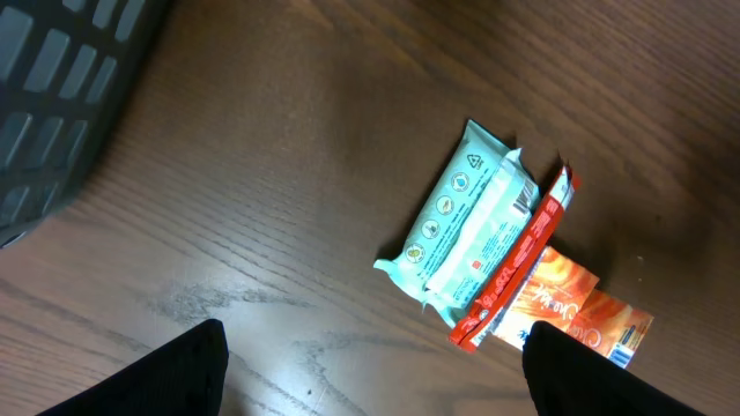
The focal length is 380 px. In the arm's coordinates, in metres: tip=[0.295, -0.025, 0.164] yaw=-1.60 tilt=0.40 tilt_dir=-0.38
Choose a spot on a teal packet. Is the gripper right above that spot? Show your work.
Teal packet: pixel (474, 217)
Spot straight below the gripper: (335, 235)
Error right in the picture ≈ 0.093 m
Error up in the picture ≈ 0.016 m
Picture right, in the arm's axes = (cos(yaw), sin(yaw)) = (cos(-1.60), sin(-1.60)) = (-0.029, -1.000)
Picture up, in the arm's axes = (-sin(yaw), cos(yaw)) = (1.000, -0.029)
Move = error right * picture right + error up * picture up = 0.093 * (-0.029, -1.000) + 0.016 * (1.000, -0.029) = (0.013, -0.093) m
New position = tip + move = (0.295, -0.025) + (0.013, -0.093) = (0.308, -0.118) m
Distance to move = sqrt(0.013^2 + (-0.093)^2) = 0.094 m
Lined up (within 0.02 m)? 0.094 >= 0.02, so no
